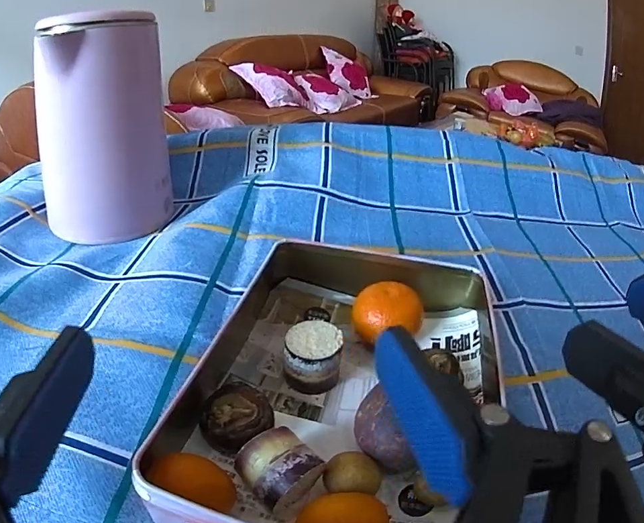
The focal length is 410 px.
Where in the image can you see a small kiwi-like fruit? column 353, row 472
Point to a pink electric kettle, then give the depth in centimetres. column 100, row 125, 30 centimetres
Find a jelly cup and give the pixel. I don't see a jelly cup.
